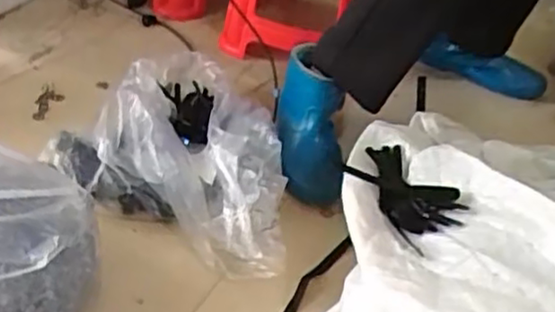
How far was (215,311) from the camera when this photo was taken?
0.859 metres

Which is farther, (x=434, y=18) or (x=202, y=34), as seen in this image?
(x=202, y=34)

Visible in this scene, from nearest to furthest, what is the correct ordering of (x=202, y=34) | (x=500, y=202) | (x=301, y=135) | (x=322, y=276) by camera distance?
(x=500, y=202), (x=322, y=276), (x=301, y=135), (x=202, y=34)

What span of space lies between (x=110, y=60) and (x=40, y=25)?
0.690ft

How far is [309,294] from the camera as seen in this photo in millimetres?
878

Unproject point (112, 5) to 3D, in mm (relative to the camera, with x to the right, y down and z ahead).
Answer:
(-347, -317, 1405)

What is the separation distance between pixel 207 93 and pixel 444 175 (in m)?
0.478

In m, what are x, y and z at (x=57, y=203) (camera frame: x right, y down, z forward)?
(-0.264, 0.057, 0.801)

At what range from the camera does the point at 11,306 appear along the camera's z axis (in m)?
0.716

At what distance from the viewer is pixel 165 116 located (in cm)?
102.4

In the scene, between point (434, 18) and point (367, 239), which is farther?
point (434, 18)

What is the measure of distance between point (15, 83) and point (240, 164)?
1.671 feet

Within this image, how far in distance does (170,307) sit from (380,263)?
295 millimetres

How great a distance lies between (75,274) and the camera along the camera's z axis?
779 millimetres

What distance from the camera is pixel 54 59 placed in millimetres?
1310

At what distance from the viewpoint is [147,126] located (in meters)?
0.921

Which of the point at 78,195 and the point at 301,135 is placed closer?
the point at 78,195

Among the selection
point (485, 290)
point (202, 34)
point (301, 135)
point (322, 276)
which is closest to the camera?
point (485, 290)

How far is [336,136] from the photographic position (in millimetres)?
1128

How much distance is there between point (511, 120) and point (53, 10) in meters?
0.941

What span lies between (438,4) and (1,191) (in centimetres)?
61.1

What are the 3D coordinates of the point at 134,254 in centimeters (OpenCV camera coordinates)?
(-20.0, 13.7, 93.7)

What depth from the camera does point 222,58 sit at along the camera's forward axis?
4.407ft
